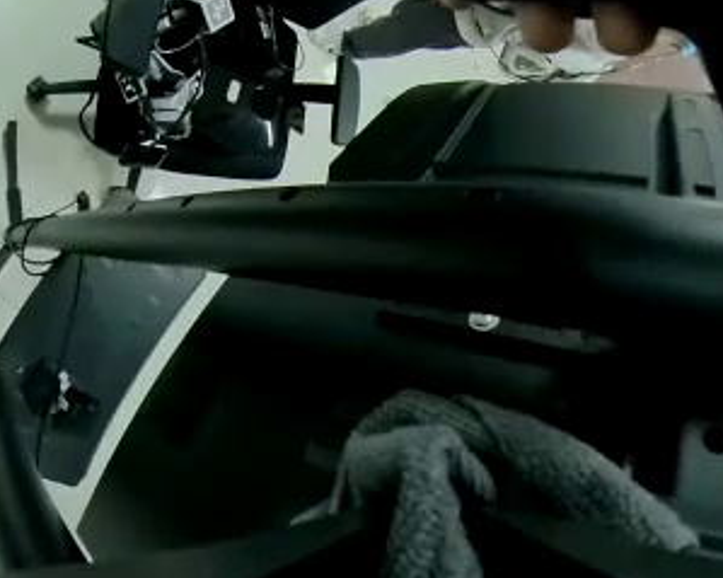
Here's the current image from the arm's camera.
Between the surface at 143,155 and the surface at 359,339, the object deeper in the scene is the surface at 143,155.
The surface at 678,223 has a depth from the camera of 9.0 cm.
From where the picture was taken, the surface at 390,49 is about 158.1 cm away.
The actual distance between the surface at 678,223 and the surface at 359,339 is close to 18.5 cm.
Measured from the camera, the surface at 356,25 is 171.7 cm away.
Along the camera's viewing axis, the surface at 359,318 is 24.5 cm out.
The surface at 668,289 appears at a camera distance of 8.9 cm.
